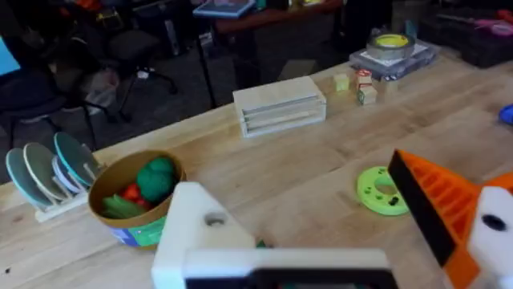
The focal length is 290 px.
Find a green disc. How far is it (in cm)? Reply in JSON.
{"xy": [380, 196], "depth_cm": 45.4}
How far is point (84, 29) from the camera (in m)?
2.117
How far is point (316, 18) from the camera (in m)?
3.461
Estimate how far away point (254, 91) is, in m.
0.664
